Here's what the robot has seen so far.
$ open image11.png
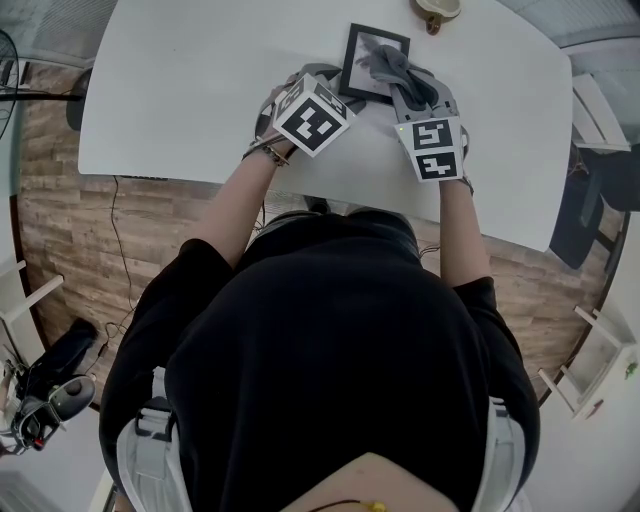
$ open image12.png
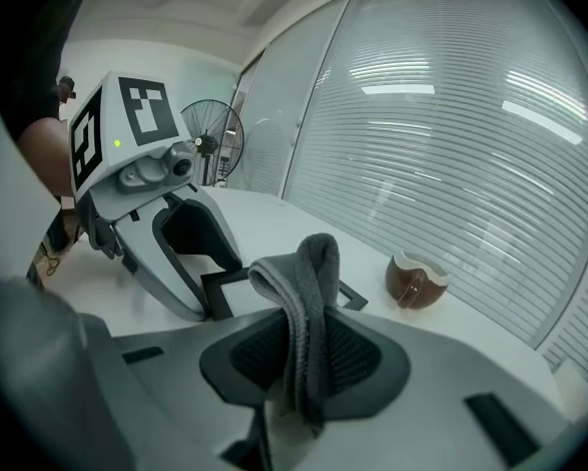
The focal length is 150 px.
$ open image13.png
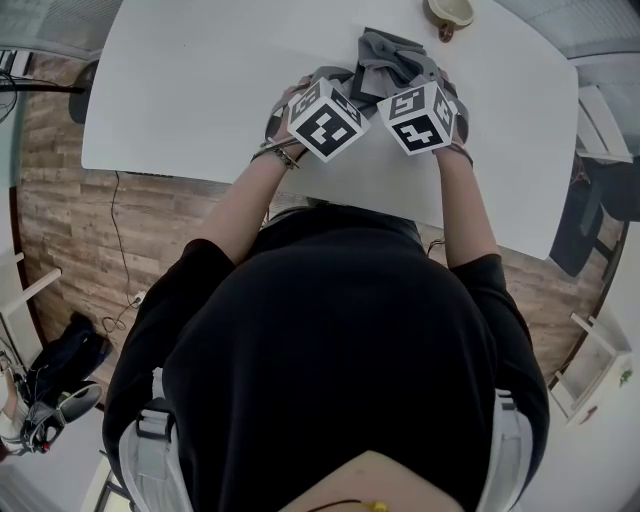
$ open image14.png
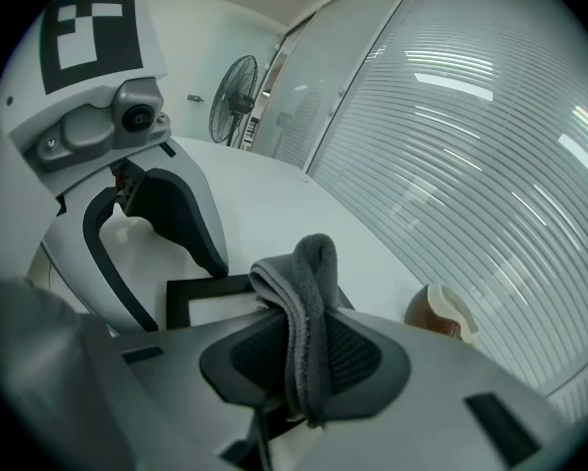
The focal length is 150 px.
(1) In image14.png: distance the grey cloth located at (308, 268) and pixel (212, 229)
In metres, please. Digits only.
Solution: 0.075
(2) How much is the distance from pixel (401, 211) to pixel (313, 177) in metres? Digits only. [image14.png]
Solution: 0.391
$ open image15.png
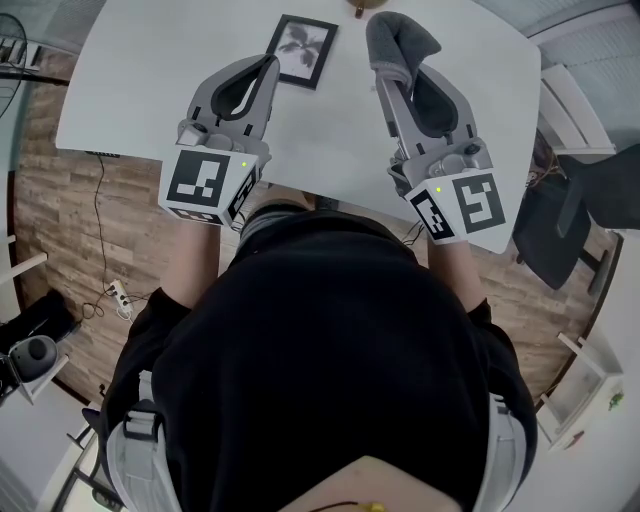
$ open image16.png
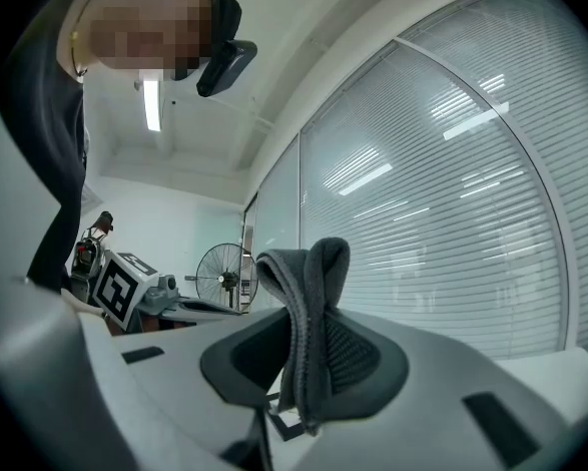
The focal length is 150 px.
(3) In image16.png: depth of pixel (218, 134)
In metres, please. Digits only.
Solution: 2.236
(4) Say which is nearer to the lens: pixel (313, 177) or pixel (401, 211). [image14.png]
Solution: pixel (401, 211)
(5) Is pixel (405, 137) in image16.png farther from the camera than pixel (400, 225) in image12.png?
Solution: Yep.
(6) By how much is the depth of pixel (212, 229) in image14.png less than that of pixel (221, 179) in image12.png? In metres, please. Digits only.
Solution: 2.003
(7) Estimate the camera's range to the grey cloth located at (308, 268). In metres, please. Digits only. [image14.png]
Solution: 0.108
